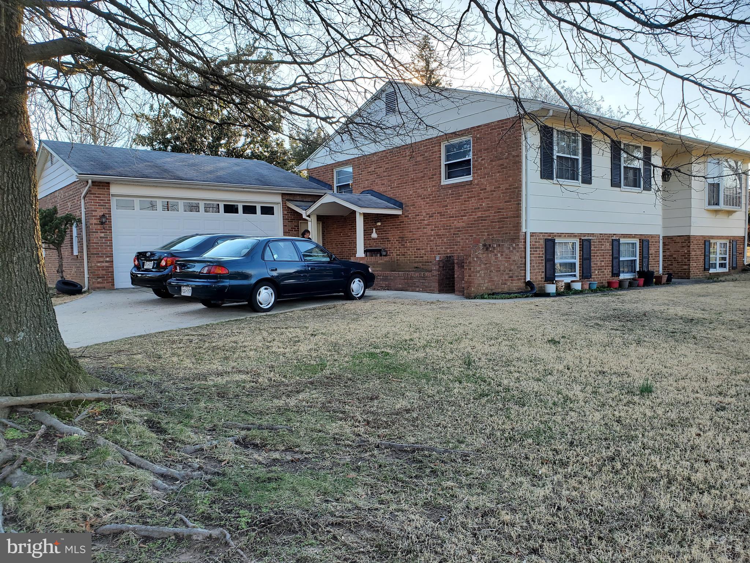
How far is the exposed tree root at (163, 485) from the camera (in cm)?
330.0
